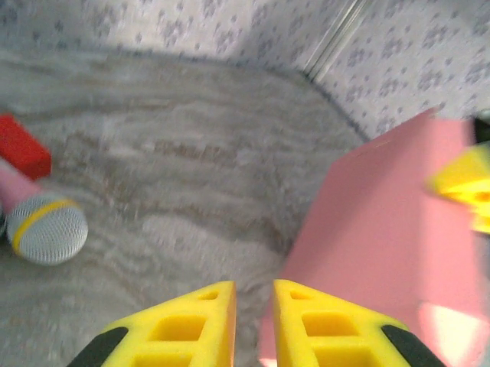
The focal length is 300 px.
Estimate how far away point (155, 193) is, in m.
0.336
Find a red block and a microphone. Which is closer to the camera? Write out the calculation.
Red block: pixel (23, 146), depth ≈ 26.7 cm
Microphone: pixel (46, 230), depth ≈ 21.8 cm
Compare the depths: 21.8 < 26.7
Closer: microphone
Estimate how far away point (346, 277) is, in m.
0.206
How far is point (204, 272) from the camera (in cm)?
30.3
